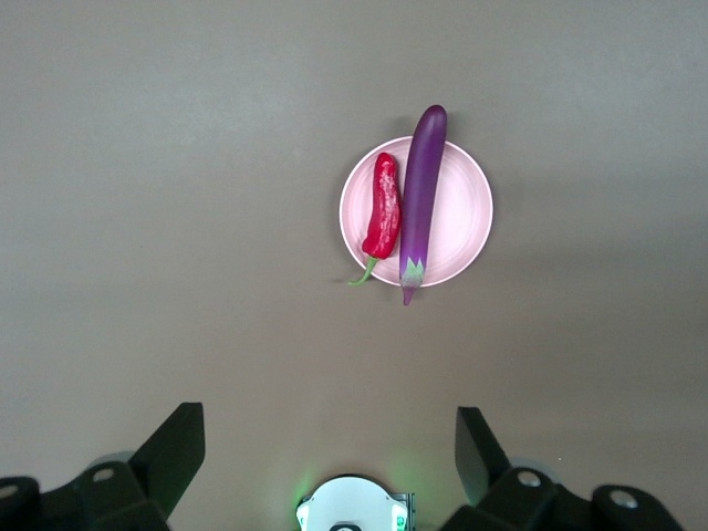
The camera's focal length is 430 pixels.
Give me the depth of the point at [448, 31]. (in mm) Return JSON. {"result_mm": 517}
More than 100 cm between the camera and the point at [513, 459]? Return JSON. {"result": false}
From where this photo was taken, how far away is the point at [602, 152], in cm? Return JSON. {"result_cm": 54.8}
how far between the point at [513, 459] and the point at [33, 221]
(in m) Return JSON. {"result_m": 0.812}
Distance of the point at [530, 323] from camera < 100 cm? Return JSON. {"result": true}
